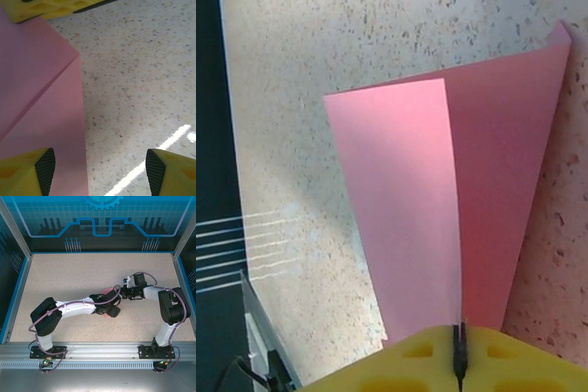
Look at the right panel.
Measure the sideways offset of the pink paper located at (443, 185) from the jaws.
left: 0.5 cm
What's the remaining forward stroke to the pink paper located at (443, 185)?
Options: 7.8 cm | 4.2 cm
4.2 cm
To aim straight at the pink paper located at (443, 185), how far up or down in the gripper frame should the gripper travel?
up: 1.5 cm
